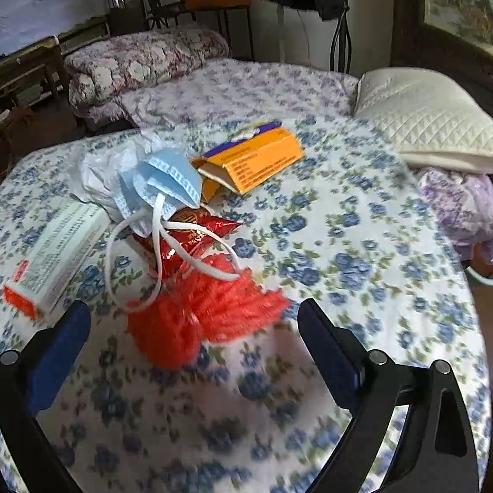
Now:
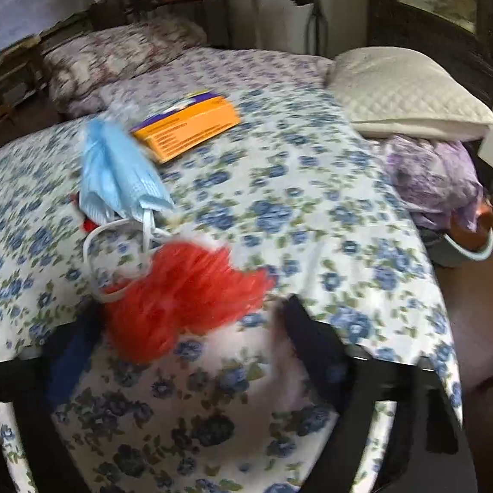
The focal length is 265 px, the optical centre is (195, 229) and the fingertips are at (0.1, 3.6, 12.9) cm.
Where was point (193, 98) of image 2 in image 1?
[259, 128]
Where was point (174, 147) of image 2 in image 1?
[247, 180]
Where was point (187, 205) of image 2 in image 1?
[268, 255]
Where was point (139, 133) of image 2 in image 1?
[212, 161]
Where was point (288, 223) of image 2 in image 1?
[369, 279]
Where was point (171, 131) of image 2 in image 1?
[244, 161]
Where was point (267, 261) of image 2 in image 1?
[354, 318]
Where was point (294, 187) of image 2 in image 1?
[369, 239]
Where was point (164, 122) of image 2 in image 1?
[235, 150]
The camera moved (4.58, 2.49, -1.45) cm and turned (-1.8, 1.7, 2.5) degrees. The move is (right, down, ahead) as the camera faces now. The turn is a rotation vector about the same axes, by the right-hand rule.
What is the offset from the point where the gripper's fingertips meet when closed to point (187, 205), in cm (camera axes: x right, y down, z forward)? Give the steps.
In image 1: (268, 255)
Lens distortion: small
Without the rotation = (268, 255) rotated by (1.8, -1.7, -2.5) degrees = (260, 243)
Shift in x = 260 - 187 = 73 px
Pixels from centre = 260 - 195 = 65 px
Depth = (focal length × move right - pixels from centre × move ahead) / shift = (265 × 4.58 - 65 × (-1.45)) / 73 = (1213.7 - (-94.25)) / 73 = 1307.95 / 73 = 17.9 cm
Right of the camera = (x - centre x) × depth / focal length = (187 - 195) × 17.9 / 265 = -0.5 cm
Down from the camera = (y - centre y) × depth / focal length = (205 - 229) × 17.9 / 265 = -1.6 cm
Offset = (right, down, depth) - fingertips = (-0.5, -1.6, 17.9) - (0.1, 3.6, 12.9) = (-0.6, -5.2, 5.0) cm
Between the fingers? no
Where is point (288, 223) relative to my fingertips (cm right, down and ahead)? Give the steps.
In image 1: (369, 279)
Lens distortion: too large to triangulate
Depth ≈ 15.0 cm
Right of the camera ≈ 5.5 cm
Down from the camera ≈ -0.4 cm
Offset = (right, down, depth) - fingertips = (5.5, -0.4, 15.0) - (0.1, 3.6, 12.9) = (5.4, -4.0, 2.1) cm
Between the fingers? no
